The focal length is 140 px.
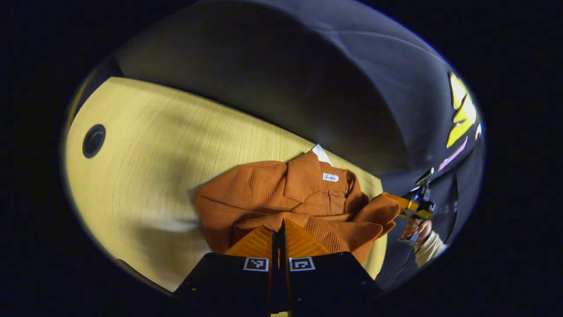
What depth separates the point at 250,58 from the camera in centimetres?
12.8

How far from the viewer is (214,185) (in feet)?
0.545

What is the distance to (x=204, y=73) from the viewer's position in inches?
5.80

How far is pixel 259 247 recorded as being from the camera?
0.086 meters

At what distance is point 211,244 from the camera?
0.129 meters

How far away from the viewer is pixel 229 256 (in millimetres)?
65

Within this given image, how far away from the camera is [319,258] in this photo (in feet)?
0.210

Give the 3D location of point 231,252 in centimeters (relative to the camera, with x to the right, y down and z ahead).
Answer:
(-3.6, 7.4, 7.7)

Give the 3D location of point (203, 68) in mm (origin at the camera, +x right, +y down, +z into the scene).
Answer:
(-112, -153, 137)

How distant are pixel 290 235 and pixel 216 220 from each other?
0.313 feet

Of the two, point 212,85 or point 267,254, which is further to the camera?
point 212,85

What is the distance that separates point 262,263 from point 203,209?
11.9 cm

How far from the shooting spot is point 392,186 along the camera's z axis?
0.551m

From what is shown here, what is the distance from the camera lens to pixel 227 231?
142 mm

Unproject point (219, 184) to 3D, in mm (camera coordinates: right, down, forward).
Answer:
(-80, 34, 170)

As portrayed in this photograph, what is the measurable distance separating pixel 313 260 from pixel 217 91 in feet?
0.868

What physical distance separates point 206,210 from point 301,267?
0.136 m

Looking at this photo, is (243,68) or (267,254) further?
(243,68)

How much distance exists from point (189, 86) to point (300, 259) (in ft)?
0.930

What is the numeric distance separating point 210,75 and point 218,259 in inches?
9.54
